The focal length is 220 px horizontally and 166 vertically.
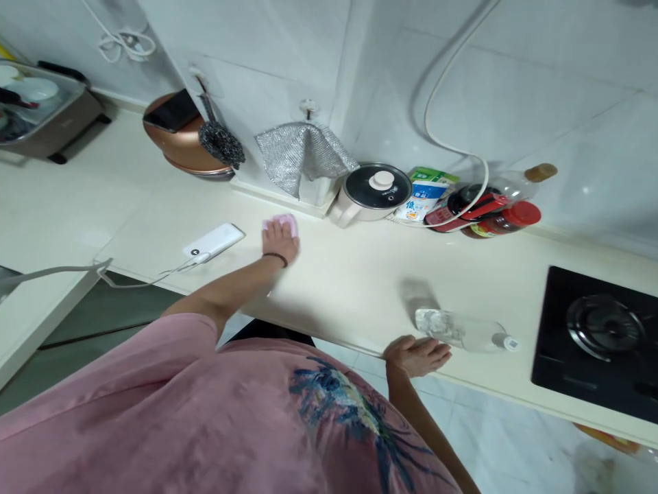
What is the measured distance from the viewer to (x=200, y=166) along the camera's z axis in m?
0.536

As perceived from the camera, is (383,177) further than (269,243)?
No

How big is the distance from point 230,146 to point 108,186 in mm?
498

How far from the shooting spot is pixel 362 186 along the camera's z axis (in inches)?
22.48

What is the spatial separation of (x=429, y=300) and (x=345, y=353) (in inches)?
40.25

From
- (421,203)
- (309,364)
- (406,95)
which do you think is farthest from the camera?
(421,203)

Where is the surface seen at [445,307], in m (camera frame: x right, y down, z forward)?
(0.315, 0.217, 0.621)

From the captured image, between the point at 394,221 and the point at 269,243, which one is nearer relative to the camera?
the point at 269,243

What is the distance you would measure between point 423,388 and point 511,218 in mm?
1541

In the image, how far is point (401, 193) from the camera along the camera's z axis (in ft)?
1.894

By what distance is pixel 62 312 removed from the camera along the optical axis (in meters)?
0.514

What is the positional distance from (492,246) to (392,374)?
53.5 cm

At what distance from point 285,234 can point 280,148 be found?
0.308m

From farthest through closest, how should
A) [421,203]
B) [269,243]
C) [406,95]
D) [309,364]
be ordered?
[421,203]
[269,243]
[406,95]
[309,364]

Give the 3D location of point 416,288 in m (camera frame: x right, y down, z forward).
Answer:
(0.236, 0.150, 0.613)

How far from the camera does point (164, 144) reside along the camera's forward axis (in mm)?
453

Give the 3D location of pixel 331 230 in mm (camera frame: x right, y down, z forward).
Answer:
(7, -63, 633)

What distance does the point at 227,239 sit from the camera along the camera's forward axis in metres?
0.554

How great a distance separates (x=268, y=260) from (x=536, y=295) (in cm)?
76.8

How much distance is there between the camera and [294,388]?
193mm

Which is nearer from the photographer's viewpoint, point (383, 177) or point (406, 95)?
point (406, 95)

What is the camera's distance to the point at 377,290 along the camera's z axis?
0.610 metres

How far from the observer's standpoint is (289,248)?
0.559 metres
